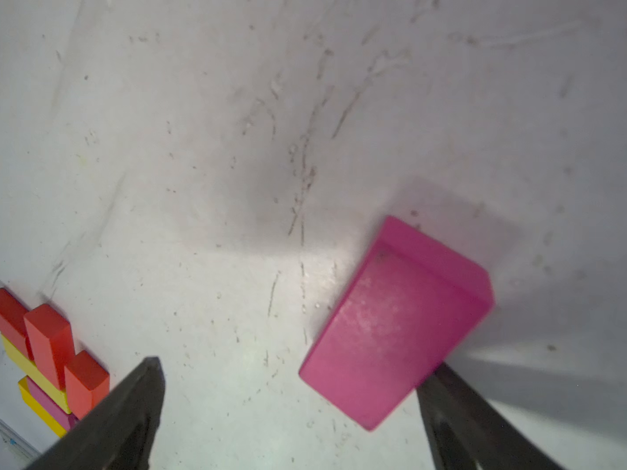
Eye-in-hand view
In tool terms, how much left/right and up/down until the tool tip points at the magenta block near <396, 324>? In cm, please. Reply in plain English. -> To aim the arm at the magenta block near <396, 324>, jog it 2.9 cm right and 2.6 cm up.
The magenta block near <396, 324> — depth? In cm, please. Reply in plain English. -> Along the camera's viewing axis, the magenta block near <396, 324> is 7.9 cm out.
